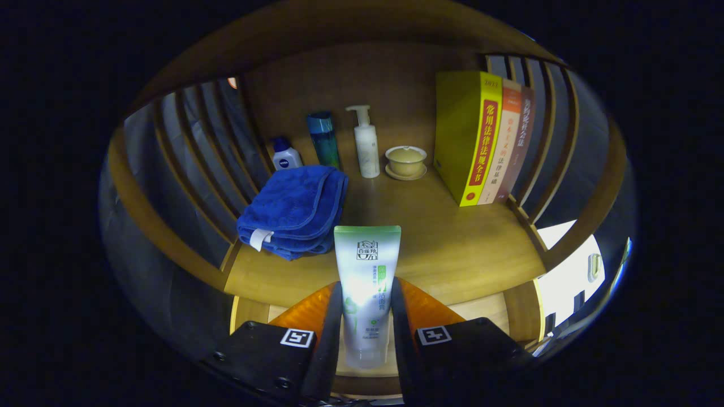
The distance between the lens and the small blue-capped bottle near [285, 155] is 39.9 cm.
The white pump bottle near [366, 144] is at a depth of 36.9 cm.
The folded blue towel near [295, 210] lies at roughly 26.2 cm from the camera.
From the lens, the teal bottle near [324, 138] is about 35.5 cm away.
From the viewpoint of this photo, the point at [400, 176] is 40.9 cm away.
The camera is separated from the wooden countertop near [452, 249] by 26.8 cm.
